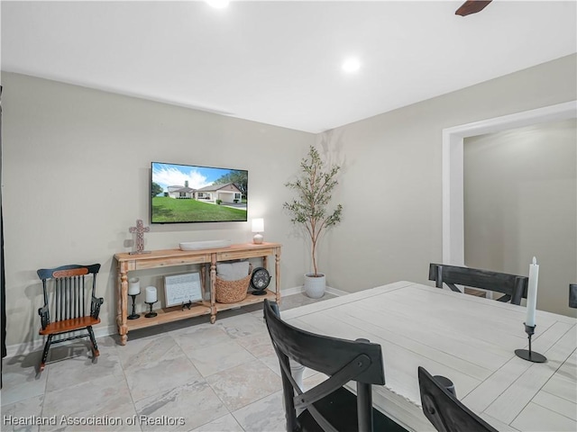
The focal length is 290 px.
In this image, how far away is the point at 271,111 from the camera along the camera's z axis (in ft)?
12.0

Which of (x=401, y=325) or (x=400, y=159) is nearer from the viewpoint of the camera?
(x=401, y=325)

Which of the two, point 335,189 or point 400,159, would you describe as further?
point 335,189

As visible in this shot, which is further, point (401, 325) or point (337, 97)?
point (337, 97)

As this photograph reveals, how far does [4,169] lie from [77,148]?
0.58 meters

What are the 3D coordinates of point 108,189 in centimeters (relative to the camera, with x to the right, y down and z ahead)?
(-189, -28, 305)

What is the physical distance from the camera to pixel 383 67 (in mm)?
2549

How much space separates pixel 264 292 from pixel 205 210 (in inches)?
53.4

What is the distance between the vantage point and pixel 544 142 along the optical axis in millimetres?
3461

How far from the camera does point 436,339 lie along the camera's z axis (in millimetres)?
1137

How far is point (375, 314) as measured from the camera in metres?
1.42

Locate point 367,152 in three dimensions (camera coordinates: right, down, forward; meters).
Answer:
(1.09, -0.88, 4.00)

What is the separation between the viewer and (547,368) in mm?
934

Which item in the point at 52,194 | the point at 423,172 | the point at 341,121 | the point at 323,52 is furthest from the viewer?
the point at 341,121

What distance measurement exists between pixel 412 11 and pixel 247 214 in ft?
9.42

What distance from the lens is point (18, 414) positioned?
1857 mm

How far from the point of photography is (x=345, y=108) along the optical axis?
3.59 m

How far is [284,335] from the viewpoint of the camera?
830mm

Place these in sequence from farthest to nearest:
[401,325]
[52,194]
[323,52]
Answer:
1. [52,194]
2. [323,52]
3. [401,325]

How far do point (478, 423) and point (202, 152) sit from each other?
3667 mm

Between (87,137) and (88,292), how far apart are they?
62.2 inches

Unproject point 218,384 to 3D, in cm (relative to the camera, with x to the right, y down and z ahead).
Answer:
(-53, 127, 219)

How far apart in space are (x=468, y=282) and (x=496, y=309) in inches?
16.7
